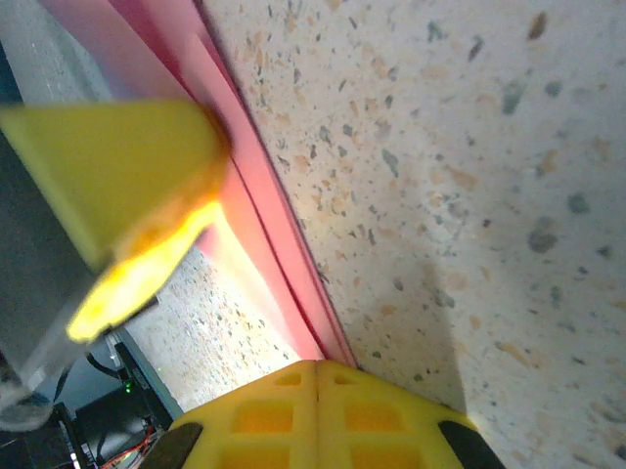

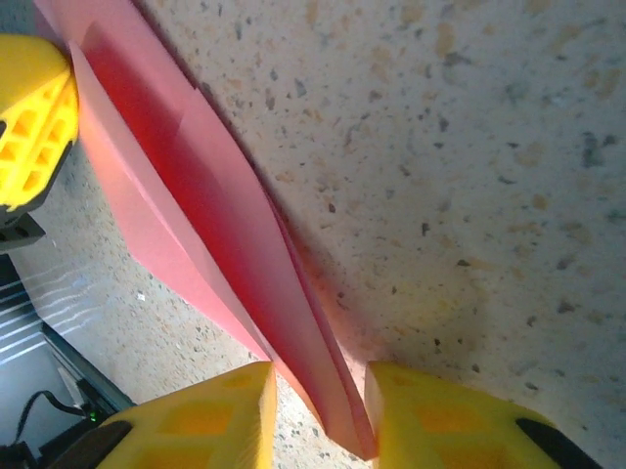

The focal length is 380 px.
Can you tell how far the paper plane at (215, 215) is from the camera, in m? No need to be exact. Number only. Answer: 0.11
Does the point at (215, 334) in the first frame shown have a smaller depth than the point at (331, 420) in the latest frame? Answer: No
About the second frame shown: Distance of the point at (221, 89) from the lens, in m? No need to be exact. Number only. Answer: 0.09
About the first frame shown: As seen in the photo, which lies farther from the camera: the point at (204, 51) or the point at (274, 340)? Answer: point at (274, 340)
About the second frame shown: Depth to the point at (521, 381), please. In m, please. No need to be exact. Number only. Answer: 0.07
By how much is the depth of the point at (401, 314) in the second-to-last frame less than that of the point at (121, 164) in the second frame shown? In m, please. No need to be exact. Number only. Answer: 0.07
